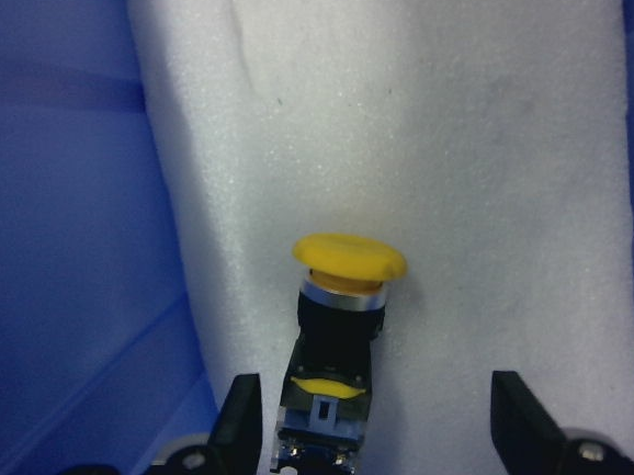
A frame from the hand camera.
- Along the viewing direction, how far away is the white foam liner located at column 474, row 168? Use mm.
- The white foam liner sits about 184 mm away.
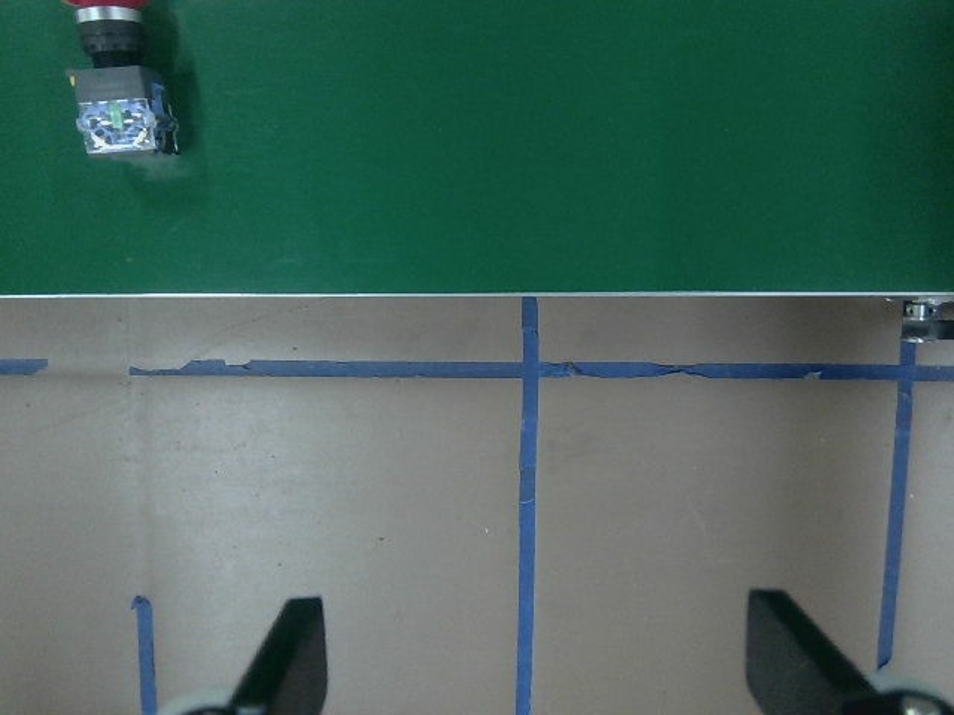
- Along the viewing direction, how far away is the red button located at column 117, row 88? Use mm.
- The red button located at column 117, row 88 sits about 330 mm away.
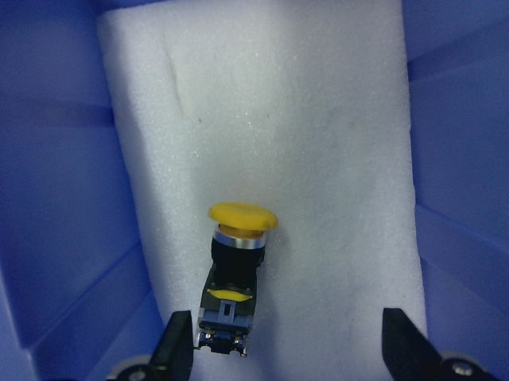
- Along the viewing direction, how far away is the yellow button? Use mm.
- The yellow button sits about 199 mm away.
